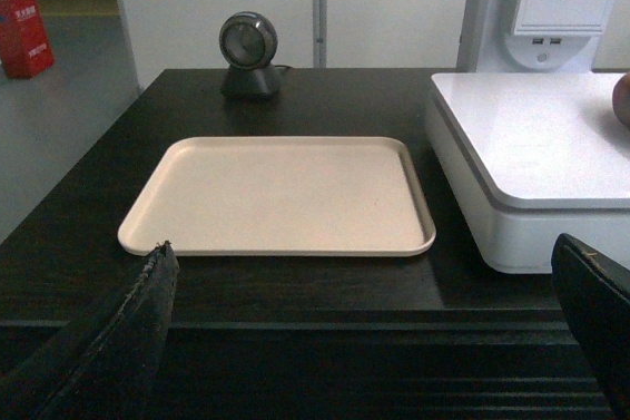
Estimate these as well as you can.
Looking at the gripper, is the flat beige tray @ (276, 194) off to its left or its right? Left.
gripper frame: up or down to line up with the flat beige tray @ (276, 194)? Down.
